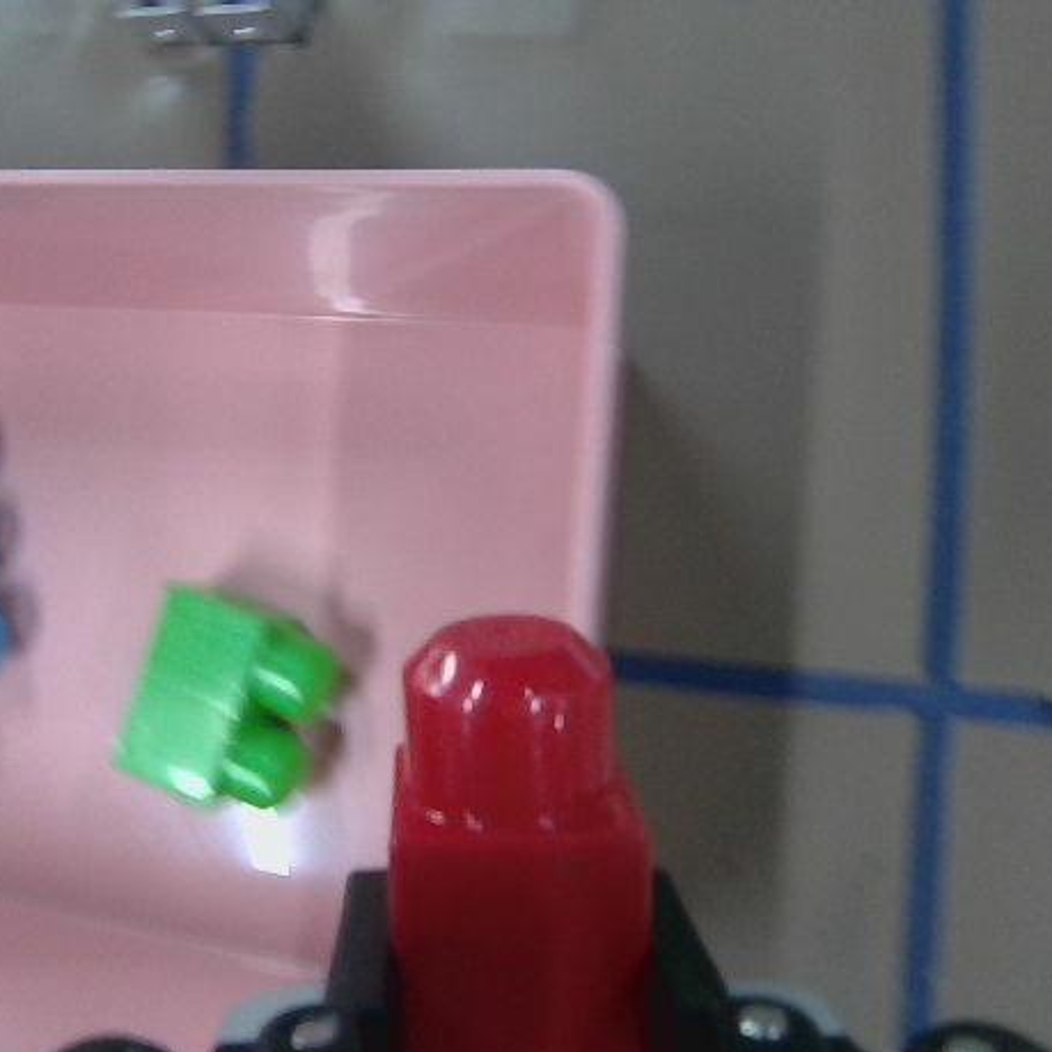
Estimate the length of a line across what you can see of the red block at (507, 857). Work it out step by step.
Real size ≈ 3.1 cm
Edge pixels: (390, 857), (649, 857)
Apparent size = 649 - 390 = 259 px
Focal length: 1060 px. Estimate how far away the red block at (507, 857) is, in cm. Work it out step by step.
Depth = focal length * real size / apparent size = 1060 * 3.1 / 259 = 12.7 cm
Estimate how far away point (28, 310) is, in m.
0.40
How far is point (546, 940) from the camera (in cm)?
12.6
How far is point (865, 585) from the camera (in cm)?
31.9
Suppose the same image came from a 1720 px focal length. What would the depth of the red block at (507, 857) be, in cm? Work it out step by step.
Depth = focal length * real size / apparent size = 1720 * 3.1 / 259 = 20.6 cm
